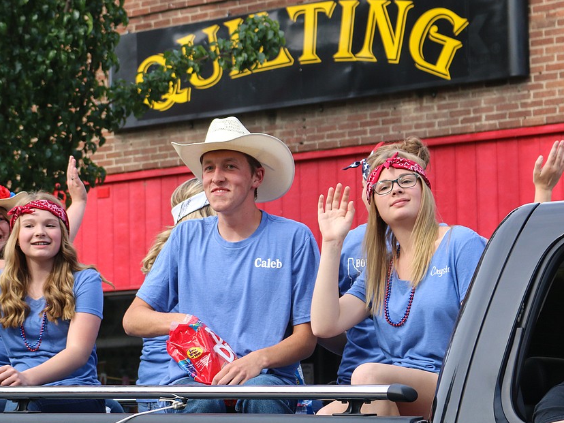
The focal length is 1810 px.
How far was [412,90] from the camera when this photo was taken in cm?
1851

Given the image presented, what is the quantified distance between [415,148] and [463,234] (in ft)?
8.43

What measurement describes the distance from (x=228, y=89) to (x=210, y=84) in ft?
0.96

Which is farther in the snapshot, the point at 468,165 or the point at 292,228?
the point at 468,165

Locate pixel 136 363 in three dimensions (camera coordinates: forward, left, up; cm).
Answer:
(2040, 165, -172)

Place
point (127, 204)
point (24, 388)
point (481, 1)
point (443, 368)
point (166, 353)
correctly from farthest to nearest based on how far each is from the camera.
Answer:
point (127, 204), point (481, 1), point (166, 353), point (24, 388), point (443, 368)

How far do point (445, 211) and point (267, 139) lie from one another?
11147 millimetres

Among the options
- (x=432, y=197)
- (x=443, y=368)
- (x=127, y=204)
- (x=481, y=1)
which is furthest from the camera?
(x=127, y=204)

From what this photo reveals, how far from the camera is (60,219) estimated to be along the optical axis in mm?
7910

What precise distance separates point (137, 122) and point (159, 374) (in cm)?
1341

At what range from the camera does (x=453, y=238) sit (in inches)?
237

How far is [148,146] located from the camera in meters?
21.2

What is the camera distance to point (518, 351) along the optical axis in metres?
4.17

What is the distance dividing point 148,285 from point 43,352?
61 cm

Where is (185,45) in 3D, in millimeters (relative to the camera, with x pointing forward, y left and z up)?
(15543, 830, 1431)

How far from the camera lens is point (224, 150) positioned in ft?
23.7

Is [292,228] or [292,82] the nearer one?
[292,228]

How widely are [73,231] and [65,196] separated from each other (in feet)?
16.7

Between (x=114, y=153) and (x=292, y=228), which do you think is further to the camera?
(x=114, y=153)

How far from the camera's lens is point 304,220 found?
19.2m

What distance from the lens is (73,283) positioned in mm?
7479

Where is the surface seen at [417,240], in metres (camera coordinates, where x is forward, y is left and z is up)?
(6.08, -0.46, -0.10)

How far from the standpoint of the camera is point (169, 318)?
6565mm
